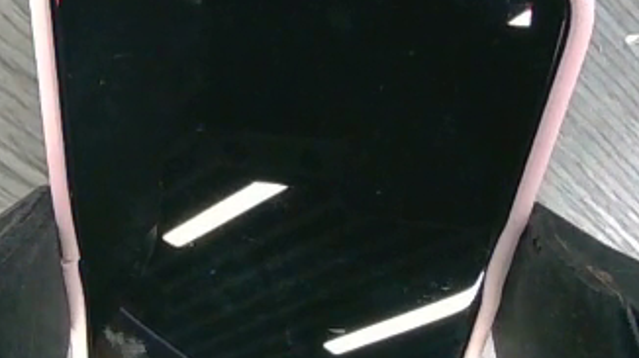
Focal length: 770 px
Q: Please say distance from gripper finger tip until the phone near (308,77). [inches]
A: About 1.8 inches.
